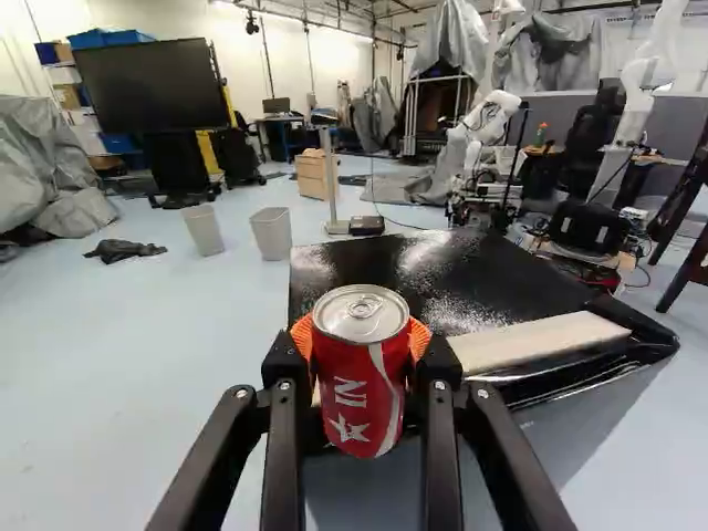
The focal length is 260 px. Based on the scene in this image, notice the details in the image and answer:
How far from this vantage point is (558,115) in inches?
107.14

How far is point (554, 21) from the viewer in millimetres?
2696

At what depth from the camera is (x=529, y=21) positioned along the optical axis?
263.2cm

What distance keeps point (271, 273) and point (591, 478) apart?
6.723 ft

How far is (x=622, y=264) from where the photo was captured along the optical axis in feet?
4.297

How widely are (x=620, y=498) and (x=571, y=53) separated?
4.395m

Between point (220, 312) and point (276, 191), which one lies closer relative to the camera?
point (220, 312)

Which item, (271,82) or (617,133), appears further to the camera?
(271,82)

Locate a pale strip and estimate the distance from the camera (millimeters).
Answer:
[537,340], 326 millimeters

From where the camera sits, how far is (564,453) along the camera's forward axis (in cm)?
38.4

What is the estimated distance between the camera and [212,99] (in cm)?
290.1

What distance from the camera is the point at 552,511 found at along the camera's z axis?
0.079 meters

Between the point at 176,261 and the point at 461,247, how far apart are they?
2558 mm

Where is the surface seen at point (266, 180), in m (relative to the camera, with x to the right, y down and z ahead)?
(-1.850, -1.781, 4.912)

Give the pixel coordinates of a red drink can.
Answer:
(360, 386)

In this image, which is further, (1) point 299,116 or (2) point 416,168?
(1) point 299,116

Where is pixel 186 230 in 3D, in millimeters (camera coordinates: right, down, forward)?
(-2010, -516, 2953)

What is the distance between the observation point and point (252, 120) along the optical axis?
6179 mm

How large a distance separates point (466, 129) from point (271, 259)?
1955mm
